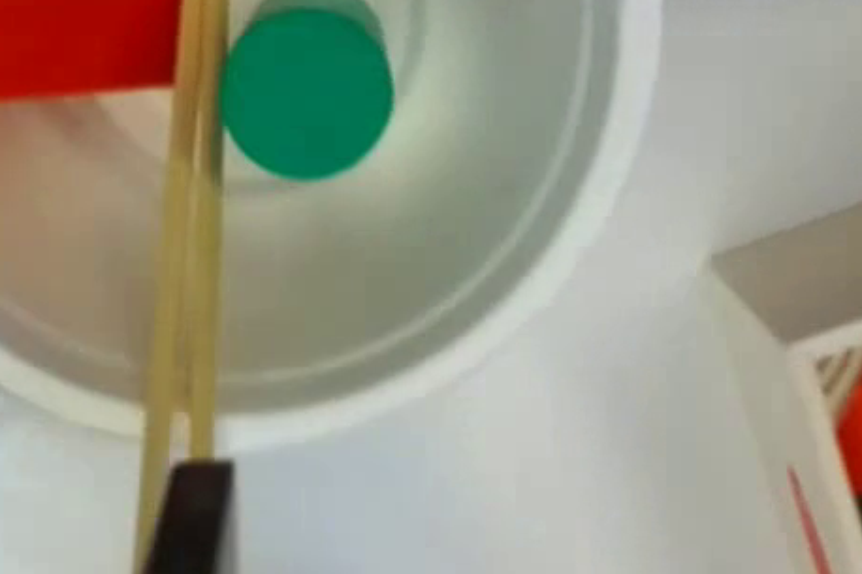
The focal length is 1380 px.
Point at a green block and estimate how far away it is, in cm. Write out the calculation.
Pixel: (307, 91)
Opposite edges: (221, 80), (394, 80)
Span in the image = 394 − 221 = 173 px
Real span ≈ 3.2 cm
Distance = focal length × real span / span in the image = 1380 × 3.2 / 173 = 25.5 cm
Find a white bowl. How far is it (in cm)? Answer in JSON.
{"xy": [629, 31], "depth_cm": 24.2}
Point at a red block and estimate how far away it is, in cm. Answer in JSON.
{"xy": [8, 8], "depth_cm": 23.6}
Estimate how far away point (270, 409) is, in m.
0.268
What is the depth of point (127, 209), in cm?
28.9
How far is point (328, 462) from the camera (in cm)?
32.7
